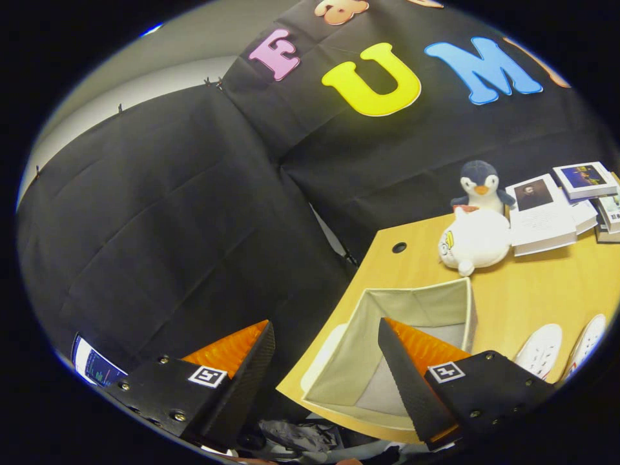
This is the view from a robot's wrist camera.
Operator: Tell me which of the point at column 437, row 230 and the penguin plush at column 479, row 184 is more distant from the lens.
Robot: the point at column 437, row 230
Operator: Distance from the white plush toy at column 474, row 242 to the penguin plush at column 479, row 184? Roughly is fine.
Robot: approximately 173 mm
Operator: If I'm looking through this camera, how far away is the point at column 237, row 378? Roughly is fine.
Robot: approximately 69 mm
